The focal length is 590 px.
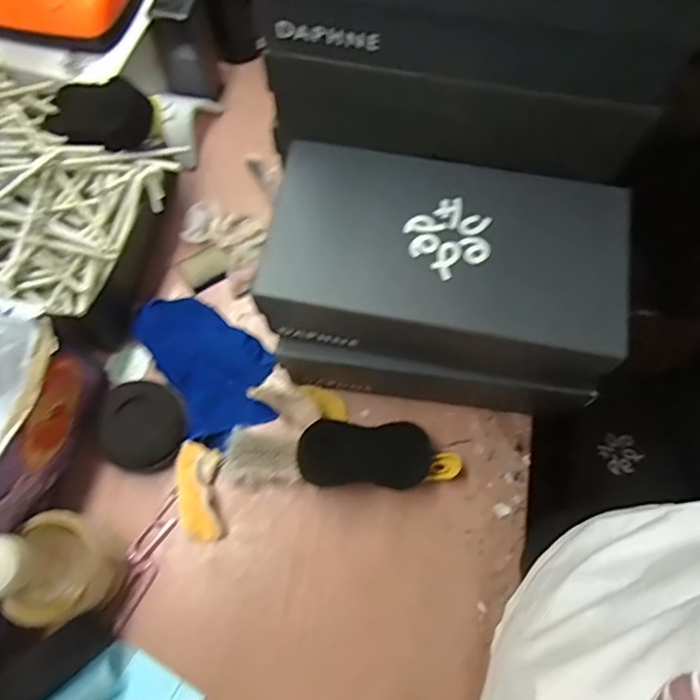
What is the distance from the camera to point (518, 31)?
38.9 centimetres

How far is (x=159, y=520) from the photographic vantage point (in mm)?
591

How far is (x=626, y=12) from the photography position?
0.36 metres

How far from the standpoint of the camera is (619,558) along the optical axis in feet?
1.31

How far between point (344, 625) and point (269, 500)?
0.451ft

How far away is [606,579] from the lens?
389mm

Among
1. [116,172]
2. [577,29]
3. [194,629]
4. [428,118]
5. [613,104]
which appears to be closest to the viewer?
[577,29]

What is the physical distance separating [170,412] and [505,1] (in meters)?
0.46

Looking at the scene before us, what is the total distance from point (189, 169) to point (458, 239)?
0.40m

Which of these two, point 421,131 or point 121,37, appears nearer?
point 421,131

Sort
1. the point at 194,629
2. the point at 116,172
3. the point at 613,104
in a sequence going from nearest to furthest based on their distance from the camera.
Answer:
the point at 613,104 → the point at 194,629 → the point at 116,172

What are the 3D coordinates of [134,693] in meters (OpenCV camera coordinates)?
(-0.191, 0.305, 0.526)

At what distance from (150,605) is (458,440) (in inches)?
13.41

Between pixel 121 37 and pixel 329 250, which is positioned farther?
pixel 121 37

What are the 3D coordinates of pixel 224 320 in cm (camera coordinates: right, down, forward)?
(-14.1, -3.3, 66.6)

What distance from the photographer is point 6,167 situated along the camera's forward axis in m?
0.58

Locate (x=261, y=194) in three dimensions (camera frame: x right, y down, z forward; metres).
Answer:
(-0.107, -0.188, 0.719)

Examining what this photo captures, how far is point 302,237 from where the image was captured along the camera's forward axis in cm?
48.9

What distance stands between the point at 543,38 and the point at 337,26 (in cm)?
13.9

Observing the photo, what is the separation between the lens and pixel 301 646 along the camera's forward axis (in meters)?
0.55

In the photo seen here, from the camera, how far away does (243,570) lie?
572 mm

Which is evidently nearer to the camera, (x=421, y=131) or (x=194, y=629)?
(x=421, y=131)

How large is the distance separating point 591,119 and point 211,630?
545mm
